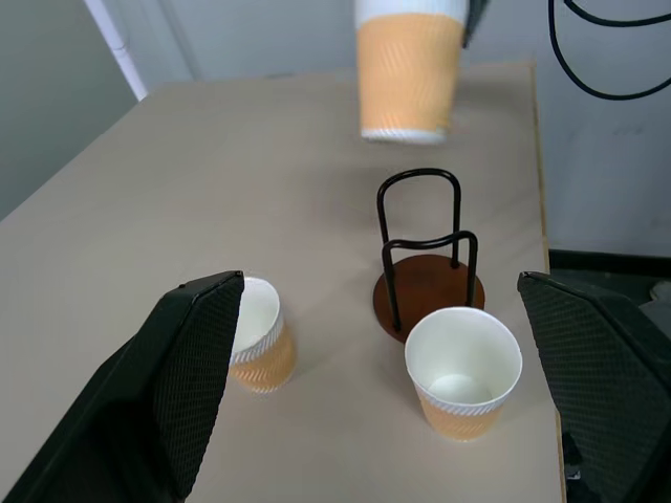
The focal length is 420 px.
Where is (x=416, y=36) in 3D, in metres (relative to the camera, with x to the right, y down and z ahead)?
(0.047, -0.132, 0.244)

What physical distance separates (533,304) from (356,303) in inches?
12.21

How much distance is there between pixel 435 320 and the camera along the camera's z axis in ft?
0.95

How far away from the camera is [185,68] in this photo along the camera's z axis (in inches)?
41.67

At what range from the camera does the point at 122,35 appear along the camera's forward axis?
93.5 cm

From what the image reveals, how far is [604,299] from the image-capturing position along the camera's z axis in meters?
0.07

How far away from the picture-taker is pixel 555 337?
3.46 inches

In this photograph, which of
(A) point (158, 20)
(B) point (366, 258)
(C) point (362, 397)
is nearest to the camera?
(C) point (362, 397)

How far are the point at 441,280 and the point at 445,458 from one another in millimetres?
162

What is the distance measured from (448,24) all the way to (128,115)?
2.715 feet

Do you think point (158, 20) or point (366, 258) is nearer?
point (366, 258)

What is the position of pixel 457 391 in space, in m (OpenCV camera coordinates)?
(0.096, 0.109, 0.327)

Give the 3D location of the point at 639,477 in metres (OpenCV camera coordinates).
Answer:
(0.047, 0.035, 0.063)

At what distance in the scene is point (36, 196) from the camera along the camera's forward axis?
707 mm

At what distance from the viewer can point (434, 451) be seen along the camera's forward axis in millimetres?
300

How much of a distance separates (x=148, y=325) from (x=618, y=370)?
0.08 m

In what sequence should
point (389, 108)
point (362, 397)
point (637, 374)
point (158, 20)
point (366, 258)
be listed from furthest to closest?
point (158, 20), point (366, 258), point (362, 397), point (389, 108), point (637, 374)

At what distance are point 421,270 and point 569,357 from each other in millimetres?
331

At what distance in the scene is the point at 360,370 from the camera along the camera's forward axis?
35.5cm

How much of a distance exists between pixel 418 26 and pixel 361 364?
0.26 m

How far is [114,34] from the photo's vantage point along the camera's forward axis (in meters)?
0.89

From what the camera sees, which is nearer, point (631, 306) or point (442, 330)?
point (631, 306)

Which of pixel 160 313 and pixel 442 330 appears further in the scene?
pixel 442 330
